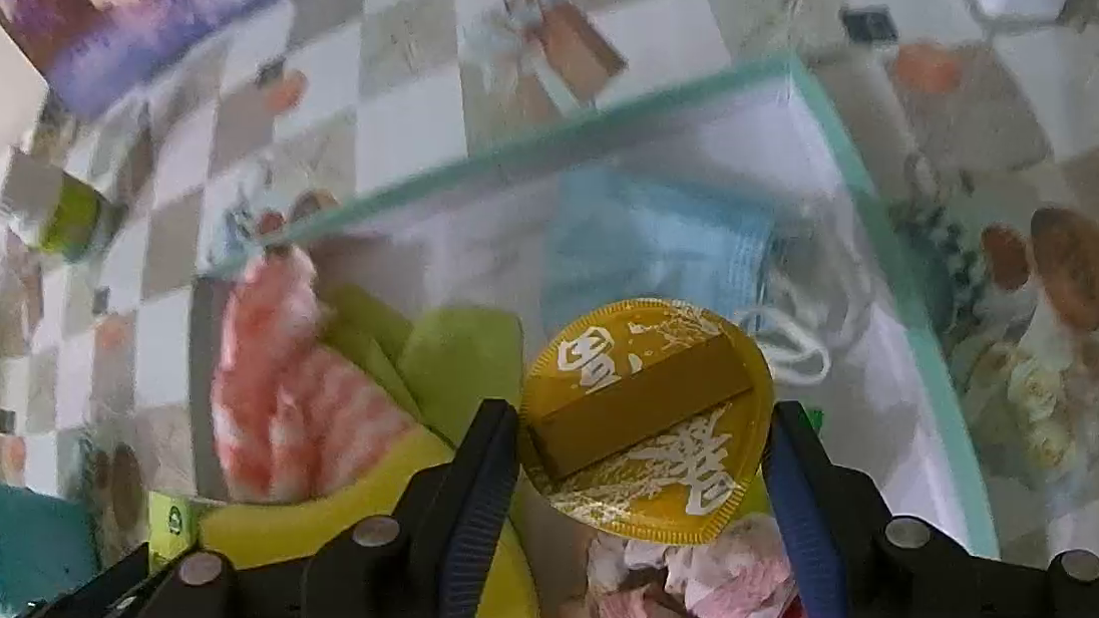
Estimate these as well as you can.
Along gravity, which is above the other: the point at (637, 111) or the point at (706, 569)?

point at (706, 569)

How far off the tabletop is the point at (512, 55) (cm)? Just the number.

0

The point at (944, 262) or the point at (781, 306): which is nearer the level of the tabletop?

point at (944, 262)

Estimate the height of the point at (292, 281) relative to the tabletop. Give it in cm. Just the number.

3

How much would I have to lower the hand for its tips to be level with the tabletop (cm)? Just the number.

9

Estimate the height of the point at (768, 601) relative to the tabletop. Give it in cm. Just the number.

5

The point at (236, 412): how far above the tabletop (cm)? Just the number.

6

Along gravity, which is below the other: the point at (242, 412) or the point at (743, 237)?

point at (743, 237)

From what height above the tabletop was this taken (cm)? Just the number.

22

